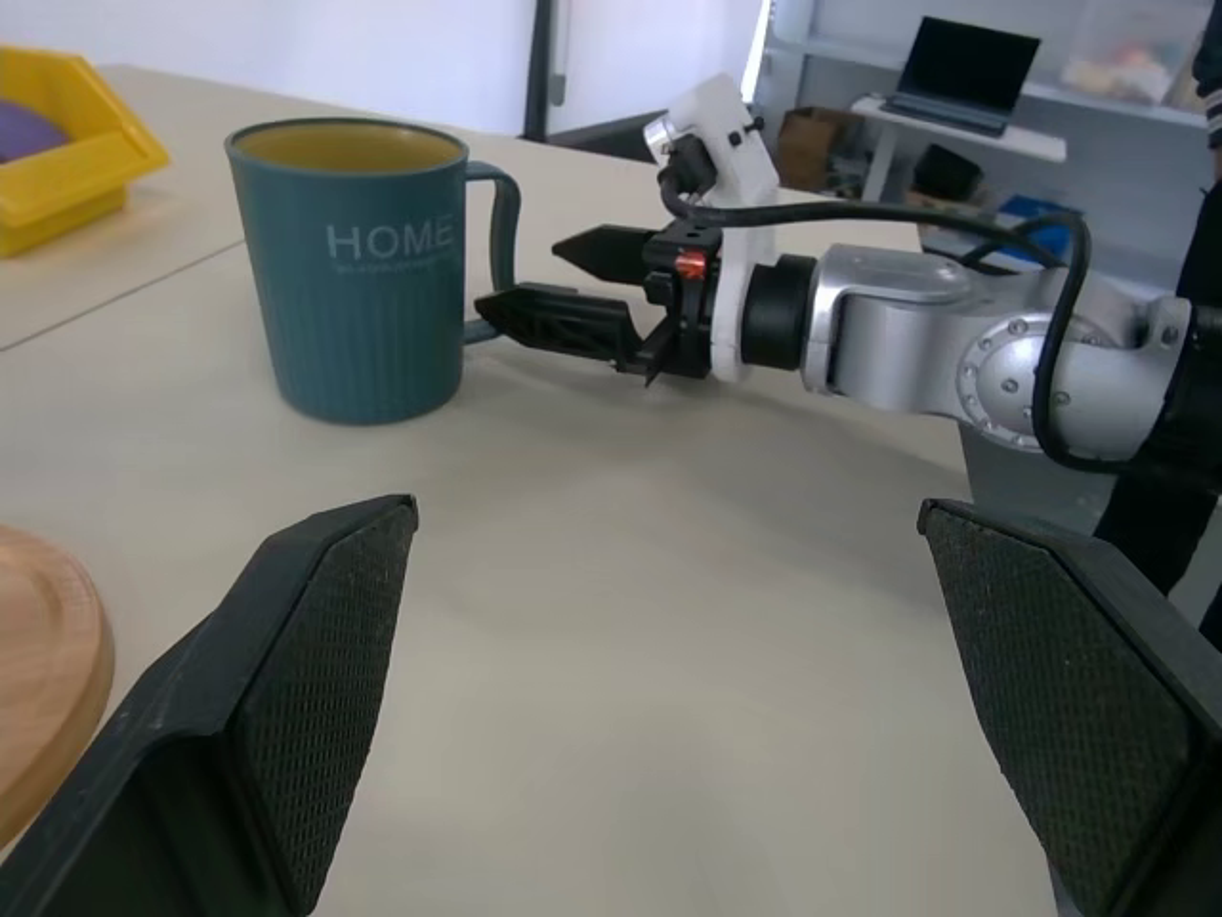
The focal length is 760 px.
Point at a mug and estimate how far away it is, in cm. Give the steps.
Location: (363, 258)
Endpoints: (252, 271), (464, 271)
Span in pixels = 464 - 252 = 212 px
True span ≈ 7.6 cm
Depth = focal length × true span / span in pixels = 760 × 7.6 / 212 = 27.2 cm
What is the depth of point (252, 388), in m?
0.32
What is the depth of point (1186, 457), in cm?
25.8
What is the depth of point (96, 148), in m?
0.42
